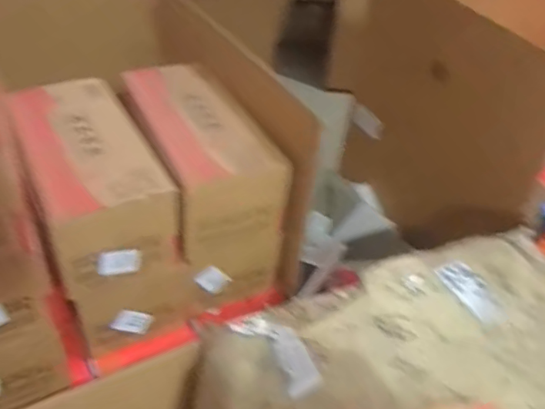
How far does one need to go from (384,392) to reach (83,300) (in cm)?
34.9

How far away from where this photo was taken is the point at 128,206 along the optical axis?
545mm

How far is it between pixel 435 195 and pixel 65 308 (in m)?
0.838

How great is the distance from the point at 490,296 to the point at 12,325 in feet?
1.903

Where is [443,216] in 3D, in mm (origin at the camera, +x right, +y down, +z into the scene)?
(368, 25, 1157)

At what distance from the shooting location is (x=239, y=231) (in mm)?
644

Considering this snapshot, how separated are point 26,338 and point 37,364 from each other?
47 millimetres

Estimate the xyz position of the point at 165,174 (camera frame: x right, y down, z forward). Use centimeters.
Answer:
(-11.8, -3.3, 58.7)

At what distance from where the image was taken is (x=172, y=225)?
588mm

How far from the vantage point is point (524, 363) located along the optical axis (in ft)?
2.065

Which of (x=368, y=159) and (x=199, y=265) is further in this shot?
(x=368, y=159)

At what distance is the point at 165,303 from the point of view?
2.204ft

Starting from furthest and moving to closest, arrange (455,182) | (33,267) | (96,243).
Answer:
(455,182) → (96,243) → (33,267)

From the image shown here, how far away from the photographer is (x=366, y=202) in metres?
1.277

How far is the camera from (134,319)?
25.47 inches

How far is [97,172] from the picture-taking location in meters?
0.596

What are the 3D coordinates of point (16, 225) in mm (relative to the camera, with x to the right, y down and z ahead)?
(-223, 18, 466)

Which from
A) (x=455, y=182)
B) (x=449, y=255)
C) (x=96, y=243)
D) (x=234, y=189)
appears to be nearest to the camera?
(x=96, y=243)

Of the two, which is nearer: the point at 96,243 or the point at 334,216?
the point at 96,243

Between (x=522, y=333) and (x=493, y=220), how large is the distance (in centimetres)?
40.1

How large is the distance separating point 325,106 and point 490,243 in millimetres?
1372

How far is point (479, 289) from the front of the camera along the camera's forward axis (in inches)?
28.48

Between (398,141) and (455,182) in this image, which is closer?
(455,182)
